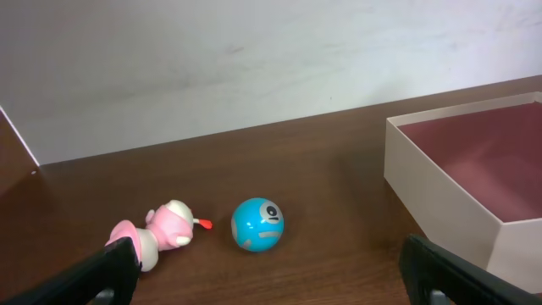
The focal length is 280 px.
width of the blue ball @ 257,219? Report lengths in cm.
5.7 centimetres
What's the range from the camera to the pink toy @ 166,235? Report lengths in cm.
32.0 centimetres
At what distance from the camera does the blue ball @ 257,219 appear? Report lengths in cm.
28.8 centimetres
